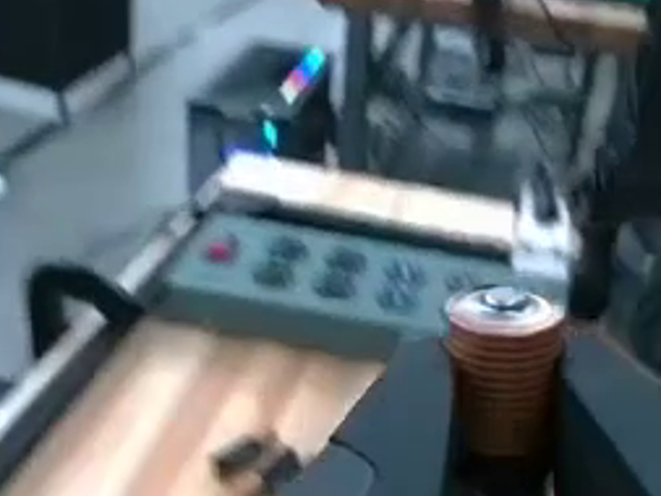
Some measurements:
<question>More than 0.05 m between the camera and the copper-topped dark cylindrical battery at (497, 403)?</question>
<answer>Yep.</answer>
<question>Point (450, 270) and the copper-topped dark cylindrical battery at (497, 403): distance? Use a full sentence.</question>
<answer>A straight line from point (450, 270) to the copper-topped dark cylindrical battery at (497, 403) would be 0.63 m long.</answer>
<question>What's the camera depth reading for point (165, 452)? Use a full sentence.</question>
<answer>Seen from the camera, point (165, 452) lies at a depth of 0.59 m.</answer>
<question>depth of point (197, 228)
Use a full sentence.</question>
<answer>From where the picture was taken, point (197, 228) is about 0.78 m away.</answer>
